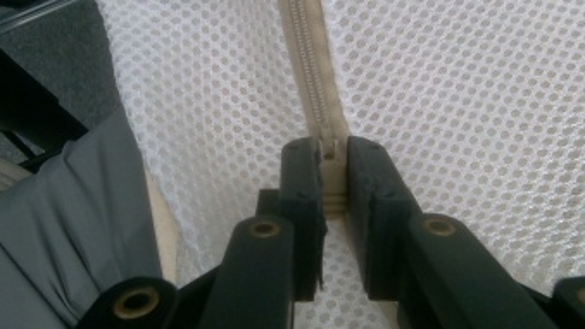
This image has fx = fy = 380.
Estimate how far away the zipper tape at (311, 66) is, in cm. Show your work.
Actual size ≈ 1.2 cm
Opposite edges: (295, 78), (334, 70)
Size in pixels = √((334 - 295)² + (78 - 70)²) = 40 px
Depth = focal length · actual size / size in pixels = 380 · 1.2 / 40 = 11.4 cm
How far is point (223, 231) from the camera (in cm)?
9.9
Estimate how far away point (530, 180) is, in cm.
10.1
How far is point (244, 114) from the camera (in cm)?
10.8
